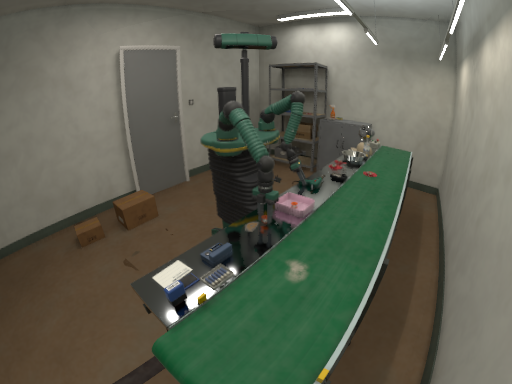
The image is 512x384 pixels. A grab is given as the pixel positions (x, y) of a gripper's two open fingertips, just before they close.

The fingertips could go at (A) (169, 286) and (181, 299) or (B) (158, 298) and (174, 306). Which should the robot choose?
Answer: A

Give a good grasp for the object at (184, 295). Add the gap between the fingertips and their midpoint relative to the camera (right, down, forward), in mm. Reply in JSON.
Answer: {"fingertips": [[163, 296], [187, 288]], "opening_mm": 79, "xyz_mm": [-247, 309, 637]}

